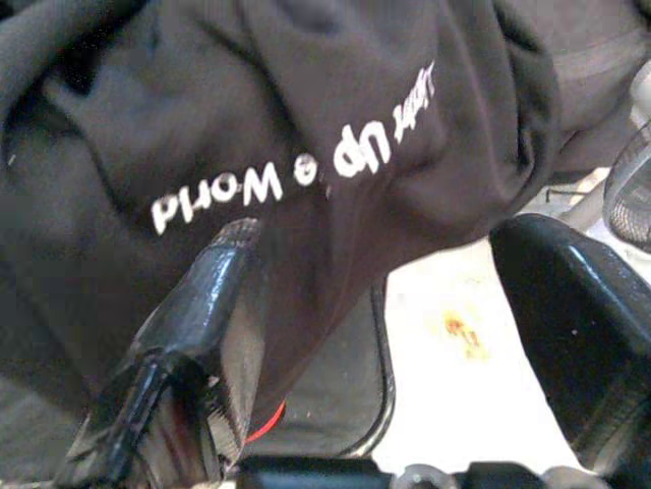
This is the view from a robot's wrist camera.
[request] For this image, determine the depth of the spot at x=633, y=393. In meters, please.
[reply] around 0.061 meters
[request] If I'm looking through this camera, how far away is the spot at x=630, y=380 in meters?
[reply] around 0.061 meters
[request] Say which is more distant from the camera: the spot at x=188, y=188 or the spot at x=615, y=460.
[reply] the spot at x=188, y=188
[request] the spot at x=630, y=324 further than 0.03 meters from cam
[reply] yes
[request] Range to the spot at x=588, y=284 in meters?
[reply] around 0.067 meters
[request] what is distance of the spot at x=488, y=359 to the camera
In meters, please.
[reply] around 0.796 meters
